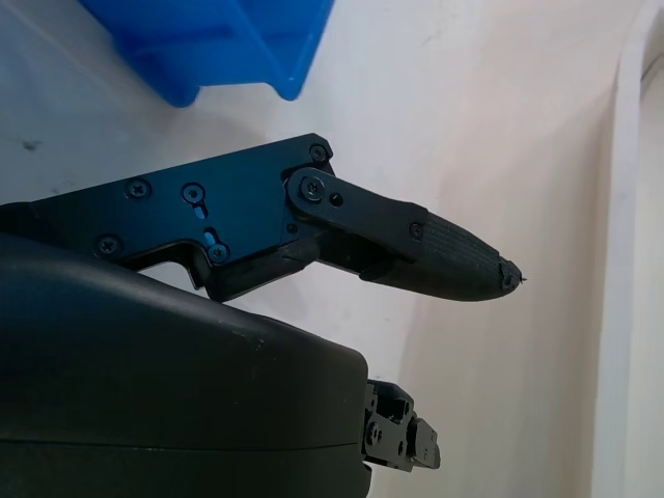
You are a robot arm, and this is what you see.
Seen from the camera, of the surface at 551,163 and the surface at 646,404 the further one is the surface at 551,163.
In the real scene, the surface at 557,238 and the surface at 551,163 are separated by 15 centimeters, point to point.
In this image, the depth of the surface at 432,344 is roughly 65 centimeters.
